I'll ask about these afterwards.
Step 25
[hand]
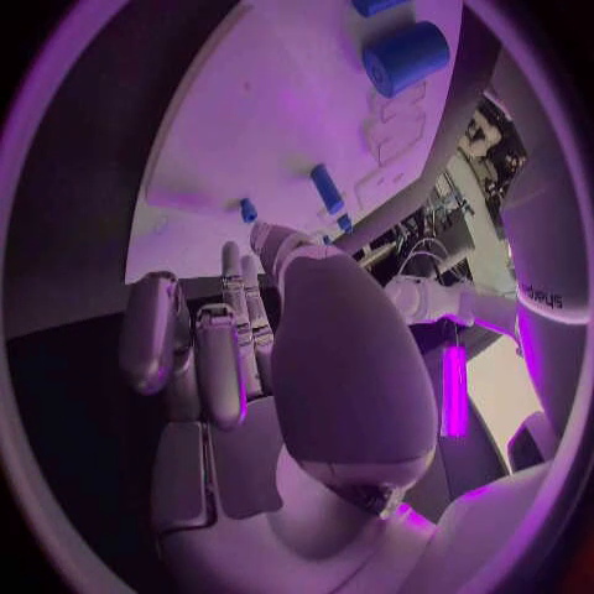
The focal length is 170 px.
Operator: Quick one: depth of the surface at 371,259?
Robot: 1705 mm.
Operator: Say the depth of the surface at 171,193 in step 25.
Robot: 98 mm.
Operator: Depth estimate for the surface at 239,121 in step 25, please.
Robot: 82 mm.
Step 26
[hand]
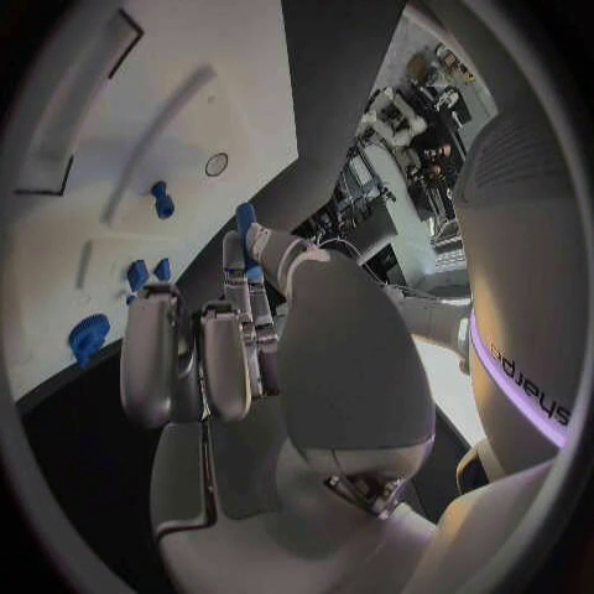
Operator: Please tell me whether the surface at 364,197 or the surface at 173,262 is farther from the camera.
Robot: The surface at 364,197.
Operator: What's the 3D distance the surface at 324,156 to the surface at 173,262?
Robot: 281 mm.
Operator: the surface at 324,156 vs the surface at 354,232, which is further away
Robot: The surface at 354,232.
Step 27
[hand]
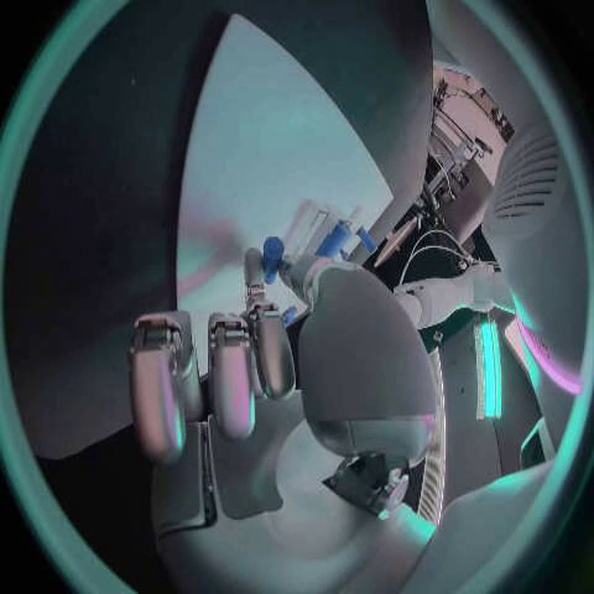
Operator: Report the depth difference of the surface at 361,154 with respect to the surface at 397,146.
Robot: -28 mm.
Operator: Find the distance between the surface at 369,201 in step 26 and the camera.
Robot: 1314 mm.
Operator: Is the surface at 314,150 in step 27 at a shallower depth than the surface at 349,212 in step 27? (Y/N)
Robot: Y.
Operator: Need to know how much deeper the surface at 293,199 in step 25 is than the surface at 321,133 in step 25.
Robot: 70 mm.
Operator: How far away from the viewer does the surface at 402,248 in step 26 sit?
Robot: 2646 mm.
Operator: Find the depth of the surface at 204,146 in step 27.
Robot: 61 mm.
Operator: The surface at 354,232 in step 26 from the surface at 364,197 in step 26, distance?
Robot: 271 mm.
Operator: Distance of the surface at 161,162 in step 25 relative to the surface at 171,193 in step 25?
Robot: 25 mm.
